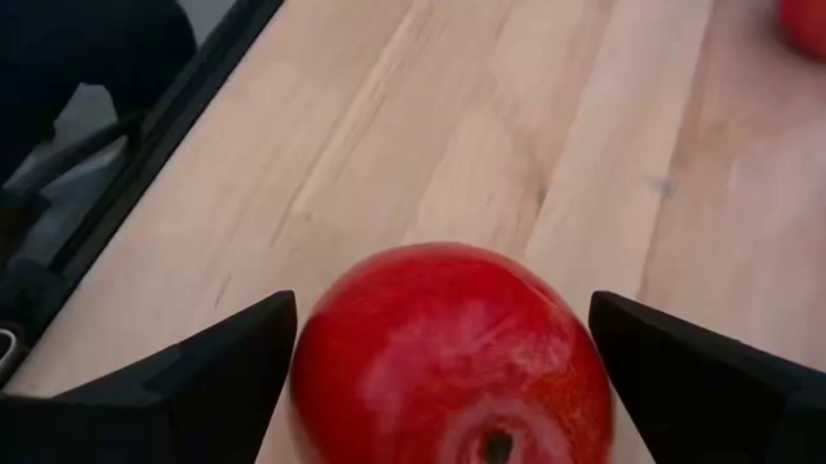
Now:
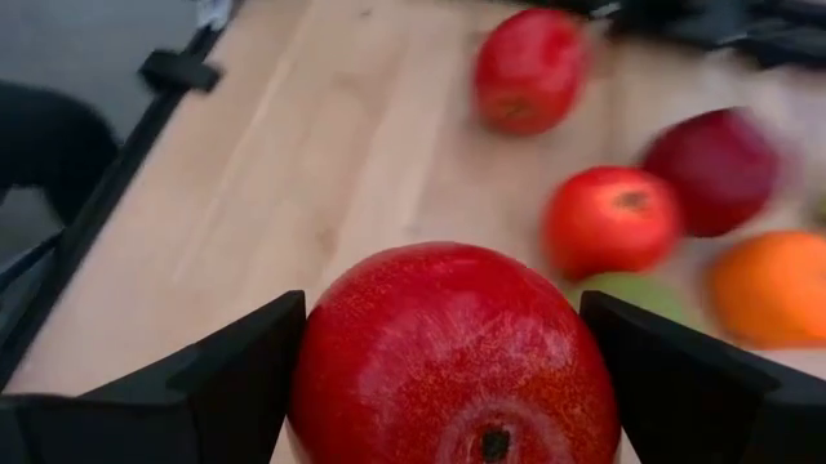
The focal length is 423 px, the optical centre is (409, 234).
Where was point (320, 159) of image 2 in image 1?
[520, 58]
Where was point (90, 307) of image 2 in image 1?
[165, 232]
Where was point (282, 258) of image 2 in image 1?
[460, 200]
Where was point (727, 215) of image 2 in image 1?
out of view
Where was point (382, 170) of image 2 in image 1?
[616, 89]
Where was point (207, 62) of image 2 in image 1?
out of view
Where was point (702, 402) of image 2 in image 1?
on the gripper
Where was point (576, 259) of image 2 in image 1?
out of view
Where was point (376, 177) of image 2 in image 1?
[606, 97]
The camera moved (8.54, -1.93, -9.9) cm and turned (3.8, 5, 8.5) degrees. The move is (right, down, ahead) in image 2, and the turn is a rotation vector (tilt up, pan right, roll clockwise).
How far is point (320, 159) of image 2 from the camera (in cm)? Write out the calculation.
Match in image 1: (520, 58)
Lens distortion: small
Corrected for the turn = (520, 58) rotated by (-3.8, -5, -8.5) degrees = (455, 81)
Shift in x = 455 − 320 = 135 px
Pixels from centre = 455 − 409 = 46 px
Depth = (focal length × move right − pixels from centre × move ahead) ÷ shift = (423 × 8.54 − 46 × (-9.9)) ÷ 135 = (3612.42 − (-455.4)) ÷ 135 = 4067.82 ÷ 135 = 30.1 cm
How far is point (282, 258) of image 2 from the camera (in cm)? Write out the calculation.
Match in image 1: (460, 200)
Lens distortion: small
Corrected for the turn = (460, 200) rotated by (-3.8, -5, -8.5) degrees = (419, 224)
Shift in x = 419 − 282 = 137 px
Pixels from centre = 419 − 409 = 10 px
Depth = (focal length × move right − pixels from centre × move ahead) ÷ shift = (423 × 8.54 − 10 × (-9.9)) ÷ 137 = (3612.42 − (-99)) ÷ 137 = 3711.42 ÷ 137 = 27.1 cm
